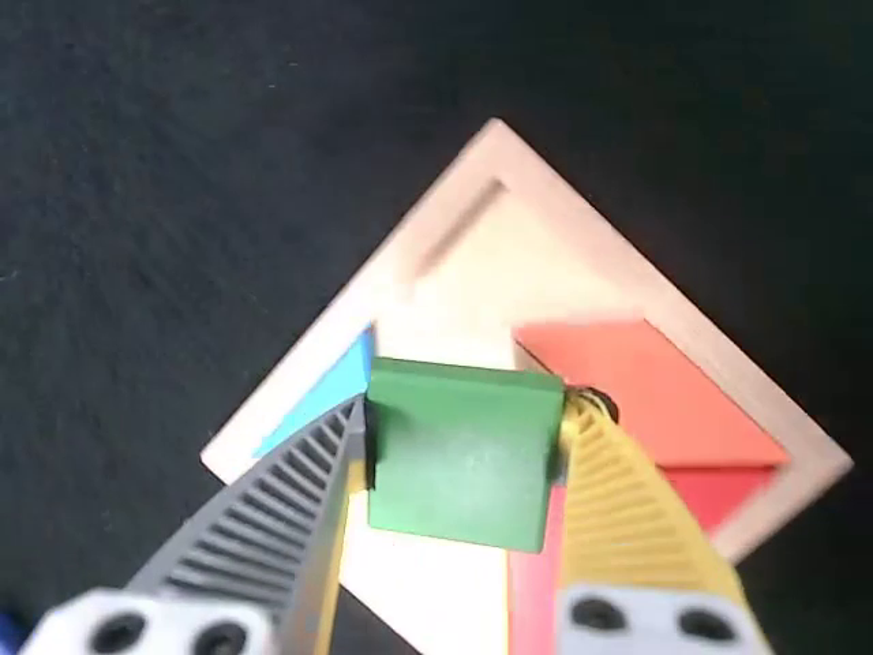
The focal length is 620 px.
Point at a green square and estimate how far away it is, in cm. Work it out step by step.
Pixel: (465, 440)
Endpoints: (376, 439), (550, 464)
Size in the image = √((550 - 376)² + (464 - 439)²) = 176 px
Physical size ≈ 3.4 cm
Distance from the camera = focal length · physical size / size in the image = 620 · 3.4 / 176 = 12.0 cm
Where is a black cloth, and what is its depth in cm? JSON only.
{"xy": [210, 157], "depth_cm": 15.4}
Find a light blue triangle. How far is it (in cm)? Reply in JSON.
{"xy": [347, 378], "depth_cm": 15.9}
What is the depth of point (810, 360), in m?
0.154
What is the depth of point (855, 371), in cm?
15.4
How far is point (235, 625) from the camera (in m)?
0.072
